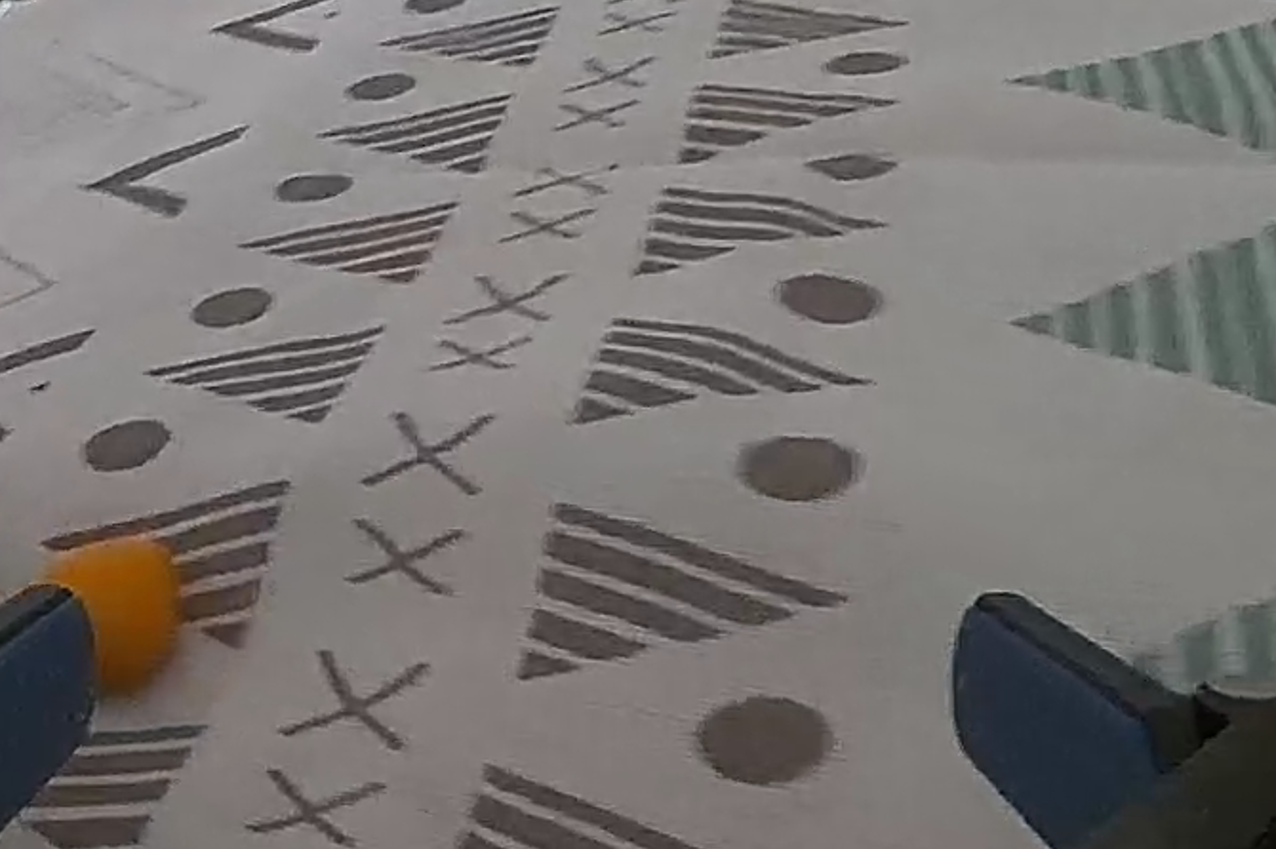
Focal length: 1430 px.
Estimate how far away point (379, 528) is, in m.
0.232
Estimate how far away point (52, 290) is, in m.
0.320
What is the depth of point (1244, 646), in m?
0.180
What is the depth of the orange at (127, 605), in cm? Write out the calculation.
Physical span ≈ 2.3 cm
Endpoints: (95, 545), (161, 669)
Apparent span = sqrt((161 - 95)^2 + (669 - 545)^2) = 140 px
Distance from the camera = focal length * physical span / apparent span = 1430 * 2.3 / 140 = 23.5 cm
